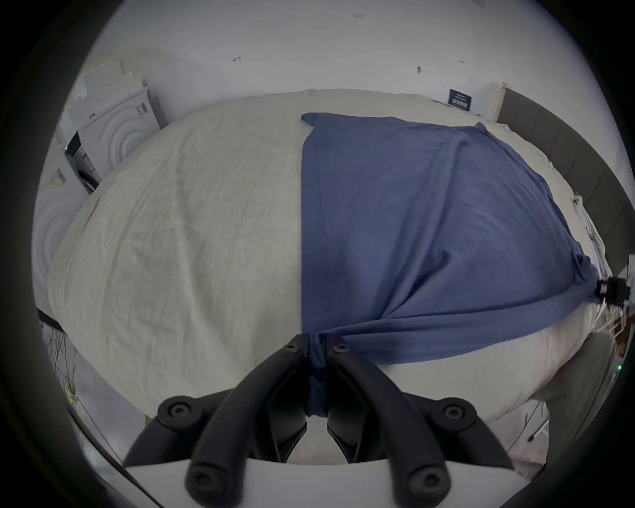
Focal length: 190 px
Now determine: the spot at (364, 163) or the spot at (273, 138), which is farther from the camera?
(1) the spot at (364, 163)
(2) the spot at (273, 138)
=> 2
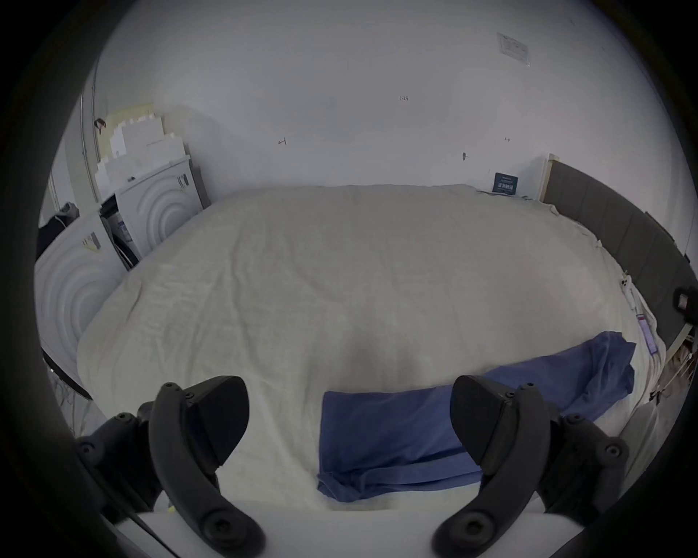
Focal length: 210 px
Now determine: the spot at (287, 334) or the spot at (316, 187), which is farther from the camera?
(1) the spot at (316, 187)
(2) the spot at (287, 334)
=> 1
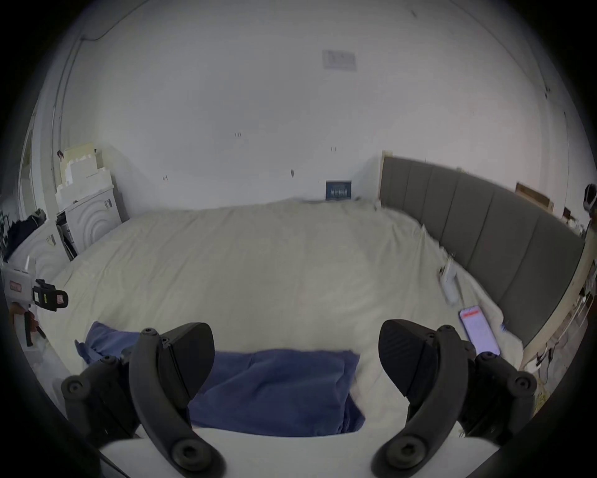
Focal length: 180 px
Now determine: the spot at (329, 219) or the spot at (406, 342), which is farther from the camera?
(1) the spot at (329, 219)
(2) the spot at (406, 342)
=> 1
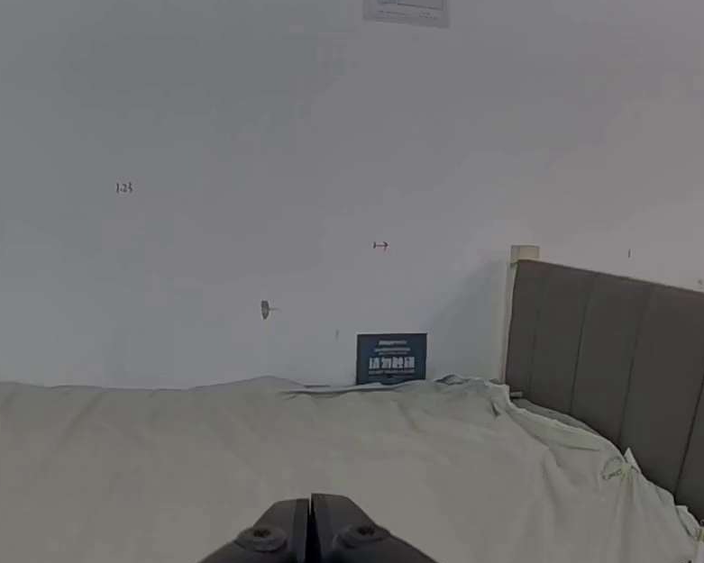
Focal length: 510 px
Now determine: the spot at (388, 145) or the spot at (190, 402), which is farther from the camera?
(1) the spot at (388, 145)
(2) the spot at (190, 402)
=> 1
